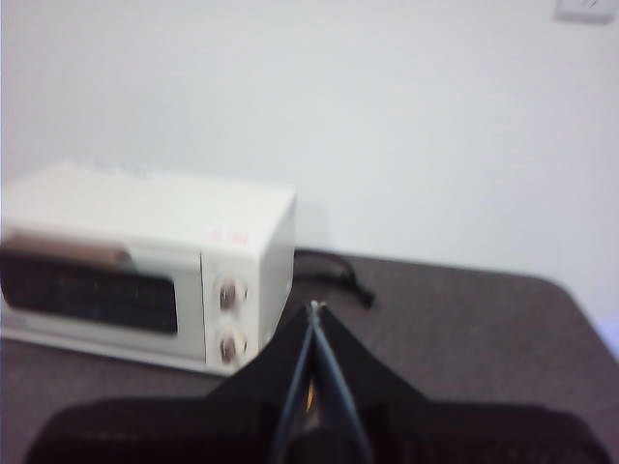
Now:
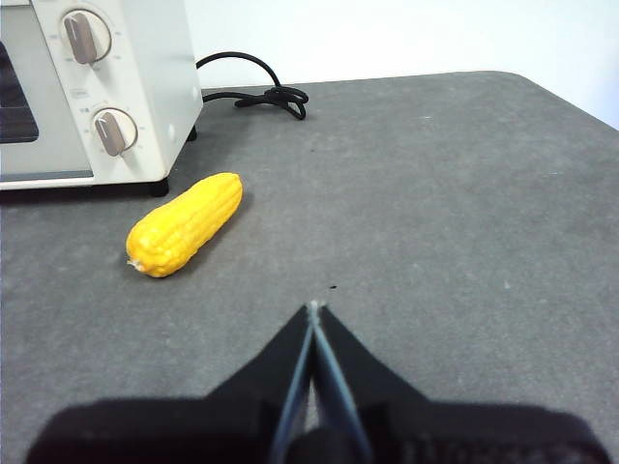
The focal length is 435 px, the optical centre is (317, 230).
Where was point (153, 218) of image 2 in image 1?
hidden
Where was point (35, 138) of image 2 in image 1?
[174, 331]
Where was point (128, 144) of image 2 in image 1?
[237, 355]
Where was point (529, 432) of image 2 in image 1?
on the gripper
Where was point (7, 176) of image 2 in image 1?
[146, 350]
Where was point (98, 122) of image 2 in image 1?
[221, 340]
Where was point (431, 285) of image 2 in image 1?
out of view
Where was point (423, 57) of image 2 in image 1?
[482, 258]
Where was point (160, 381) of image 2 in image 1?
out of view
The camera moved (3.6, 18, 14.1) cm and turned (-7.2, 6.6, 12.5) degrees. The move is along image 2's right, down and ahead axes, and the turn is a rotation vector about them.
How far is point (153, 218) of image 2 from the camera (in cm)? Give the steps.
Same point in image 1: hidden, so can't triangulate
Depth by eye: about 32.2 cm
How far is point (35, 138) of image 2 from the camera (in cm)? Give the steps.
Same point in image 1: (174, 331)
Lens distortion: small
Without the rotation = (174, 331) rotated by (7.2, -6.6, -12.5) degrees = (141, 312)
Parallax in y = 312 - 138 = 174 px
Pixels from centre = 312 - 230 = 82 px
Depth = (focal length * move down - pixels from centre * move ahead) / parallax = (435 * 18 - 82 * 14.1) / 174 = (7830 - 1156.2) / 174 = 6673.8 / 174 = 38.4 cm
